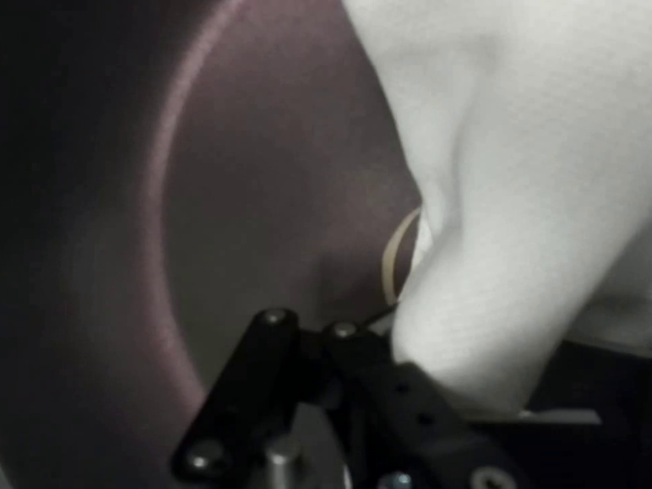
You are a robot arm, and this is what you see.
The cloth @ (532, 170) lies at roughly 98 millimeters from the camera.
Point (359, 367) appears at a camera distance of 111 millimeters.
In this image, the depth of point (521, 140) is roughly 98 millimeters.
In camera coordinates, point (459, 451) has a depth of 78 millimeters.
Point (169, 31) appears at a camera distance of 173 millimeters.
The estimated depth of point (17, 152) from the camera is 179 millimeters.
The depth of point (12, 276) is 182 millimeters.
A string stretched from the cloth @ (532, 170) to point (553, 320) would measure 32 millimeters.
